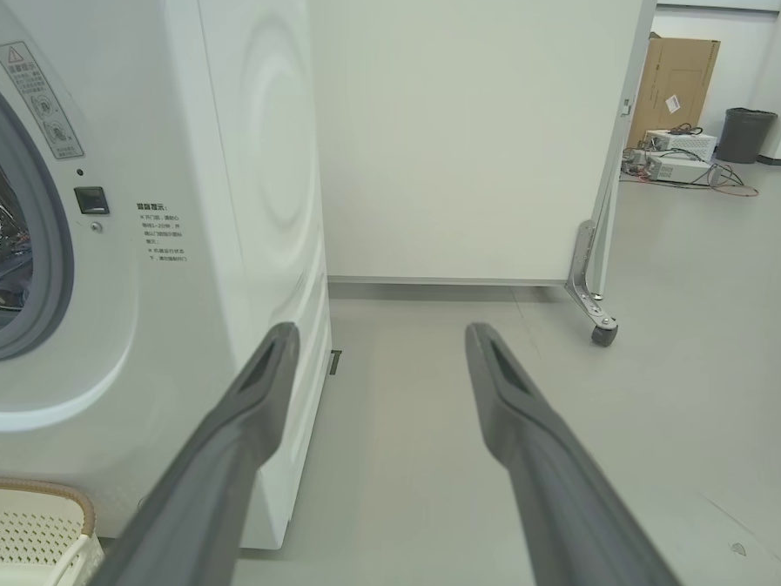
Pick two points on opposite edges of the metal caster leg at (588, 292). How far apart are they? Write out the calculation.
Physical size ≈ 26.3 cm
Edge pixels: (577, 238), (600, 345)
Size in the image = sqrt((600 - 577)^2 + (345 - 238)^2) = 109 px
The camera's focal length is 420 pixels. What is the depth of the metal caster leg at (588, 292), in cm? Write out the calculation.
Distance = focal length * physical size / size in the image = 420 * 26.3 / 109 = 101.3 cm
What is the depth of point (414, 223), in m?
0.986
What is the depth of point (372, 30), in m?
0.795
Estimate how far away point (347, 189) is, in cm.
94.8
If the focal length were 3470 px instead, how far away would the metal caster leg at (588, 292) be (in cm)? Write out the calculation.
Distance = focal length * physical size / size in the image = 3470 * 26.3 / 109 = 837.3 cm
